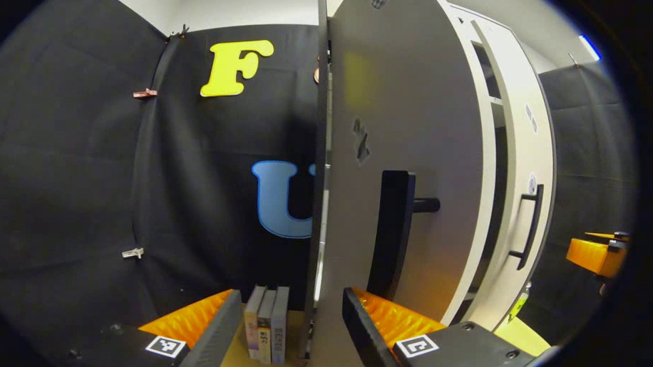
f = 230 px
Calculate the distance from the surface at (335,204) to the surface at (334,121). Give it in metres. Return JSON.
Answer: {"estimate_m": 0.153}
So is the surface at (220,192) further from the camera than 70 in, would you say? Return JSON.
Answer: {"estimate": false}
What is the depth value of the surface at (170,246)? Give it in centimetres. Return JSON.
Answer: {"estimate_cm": 72.6}
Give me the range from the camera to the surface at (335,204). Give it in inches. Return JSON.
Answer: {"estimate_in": 13.8}
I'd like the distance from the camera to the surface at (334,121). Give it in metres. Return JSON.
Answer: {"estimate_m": 0.362}
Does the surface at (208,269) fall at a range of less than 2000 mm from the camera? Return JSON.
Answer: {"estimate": true}
